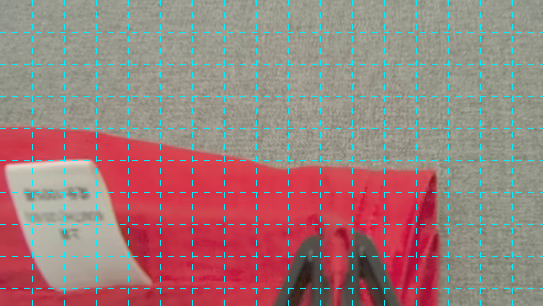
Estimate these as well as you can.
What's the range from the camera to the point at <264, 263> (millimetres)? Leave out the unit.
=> 144
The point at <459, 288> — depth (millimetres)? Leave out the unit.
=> 143
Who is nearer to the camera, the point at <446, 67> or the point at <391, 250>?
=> point at <391, 250>
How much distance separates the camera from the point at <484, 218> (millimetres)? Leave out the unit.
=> 155
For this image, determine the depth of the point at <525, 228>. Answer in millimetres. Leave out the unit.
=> 151
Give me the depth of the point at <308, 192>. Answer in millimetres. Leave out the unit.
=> 159
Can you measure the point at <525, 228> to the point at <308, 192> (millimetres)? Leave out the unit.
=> 68
